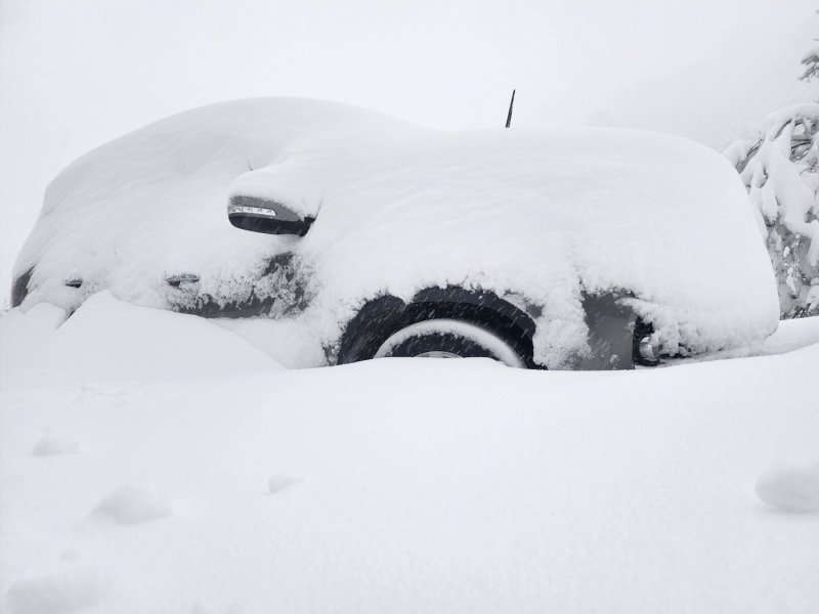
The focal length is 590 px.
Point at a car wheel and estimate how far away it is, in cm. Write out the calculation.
Location: (448, 343)
Endpoints: (387, 339), (522, 358)
Size in the image = sqrt((522 - 387)^2 + (358 - 339)^2) = 136 px
Actual size ≈ 57.1 cm
Depth = focal length * actual size / size in the image = 590 * 57.1 / 136 = 247.7 cm
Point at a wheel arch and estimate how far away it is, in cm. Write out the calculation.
Location: (436, 308)
Endpoints: (346, 326), (528, 316)
Size in the image = sqrt((528 - 346)^2 + (326 - 316)^2) = 182 px
Actual size ≈ 75.9 cm
Depth = focal length * actual size / size in the image = 590 * 75.9 / 182 = 246.0 cm
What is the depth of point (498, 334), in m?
2.420
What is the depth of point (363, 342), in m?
2.590
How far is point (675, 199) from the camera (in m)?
2.466
